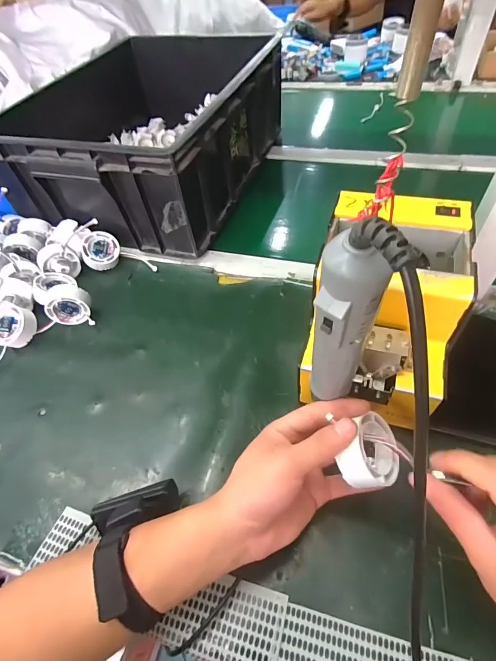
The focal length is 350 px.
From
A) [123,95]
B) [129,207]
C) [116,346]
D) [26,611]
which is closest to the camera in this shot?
[26,611]

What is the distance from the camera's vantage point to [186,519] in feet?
0.86

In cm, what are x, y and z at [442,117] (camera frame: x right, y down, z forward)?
(47.8, -52.4, 87.3)

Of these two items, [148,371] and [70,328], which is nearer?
[148,371]

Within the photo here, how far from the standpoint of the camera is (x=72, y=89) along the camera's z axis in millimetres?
688

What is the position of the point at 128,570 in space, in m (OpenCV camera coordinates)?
(-0.084, 0.169, 0.246)

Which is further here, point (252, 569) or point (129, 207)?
point (129, 207)

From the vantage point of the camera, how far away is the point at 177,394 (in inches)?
15.99

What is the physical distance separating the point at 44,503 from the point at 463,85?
112.8cm

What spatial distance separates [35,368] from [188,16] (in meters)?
0.89

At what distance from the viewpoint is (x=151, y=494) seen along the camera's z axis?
0.30 meters

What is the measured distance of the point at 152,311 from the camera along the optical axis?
49.9 cm

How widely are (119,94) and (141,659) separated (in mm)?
1195

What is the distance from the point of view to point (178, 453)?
1.195ft

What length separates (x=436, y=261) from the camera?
34.7 cm

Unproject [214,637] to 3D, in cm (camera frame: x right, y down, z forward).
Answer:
(-2.6, 24.0, 27.1)

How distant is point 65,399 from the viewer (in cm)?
42.2

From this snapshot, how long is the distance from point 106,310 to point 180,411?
8.47 inches

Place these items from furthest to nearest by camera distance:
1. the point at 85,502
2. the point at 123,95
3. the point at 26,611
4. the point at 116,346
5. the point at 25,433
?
the point at 123,95 > the point at 116,346 > the point at 25,433 > the point at 85,502 > the point at 26,611

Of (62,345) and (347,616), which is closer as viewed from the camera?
(347,616)

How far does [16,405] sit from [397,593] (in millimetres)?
440

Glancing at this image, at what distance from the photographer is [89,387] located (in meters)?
0.43

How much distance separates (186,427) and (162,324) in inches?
6.27
